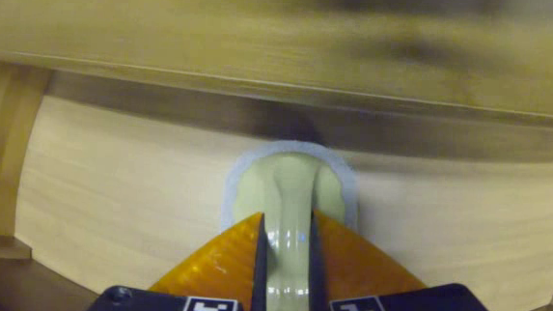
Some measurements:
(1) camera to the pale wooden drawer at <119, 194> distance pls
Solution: Roughly 21 cm
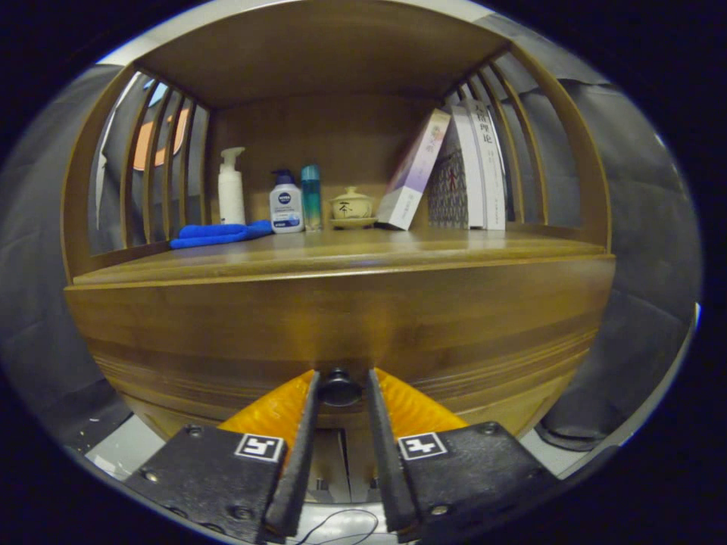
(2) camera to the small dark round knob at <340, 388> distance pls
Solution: Roughly 13 cm
